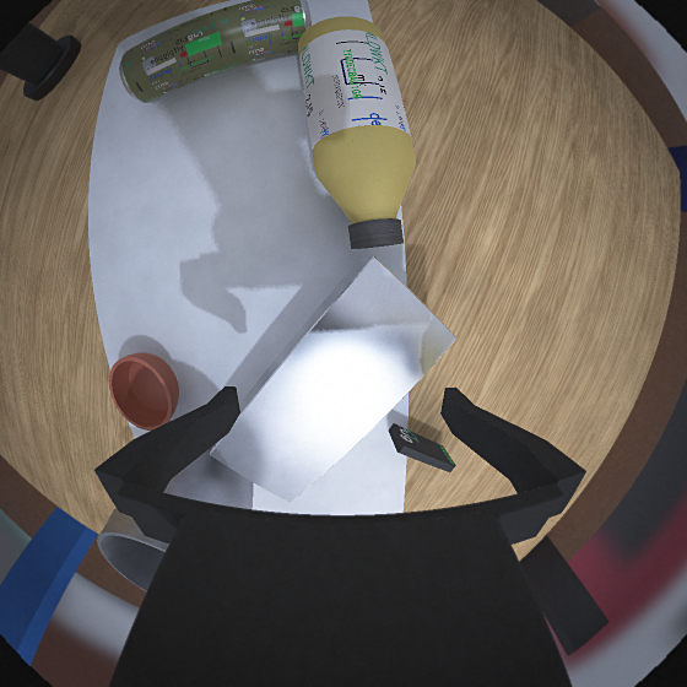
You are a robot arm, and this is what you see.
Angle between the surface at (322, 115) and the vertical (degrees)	39
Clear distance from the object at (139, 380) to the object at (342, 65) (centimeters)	15.1
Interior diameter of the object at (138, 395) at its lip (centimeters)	5.4
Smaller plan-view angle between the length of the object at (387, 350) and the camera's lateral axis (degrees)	49
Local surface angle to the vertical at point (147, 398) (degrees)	89
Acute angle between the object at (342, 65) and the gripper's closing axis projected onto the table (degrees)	82
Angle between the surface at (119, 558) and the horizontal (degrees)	89
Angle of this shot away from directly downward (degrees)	16
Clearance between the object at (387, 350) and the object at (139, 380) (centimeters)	3.9
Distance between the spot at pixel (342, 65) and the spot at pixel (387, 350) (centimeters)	16.0
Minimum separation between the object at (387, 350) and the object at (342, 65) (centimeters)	0.6
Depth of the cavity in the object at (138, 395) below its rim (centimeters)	2.1
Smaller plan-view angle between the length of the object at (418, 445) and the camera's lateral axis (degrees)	31
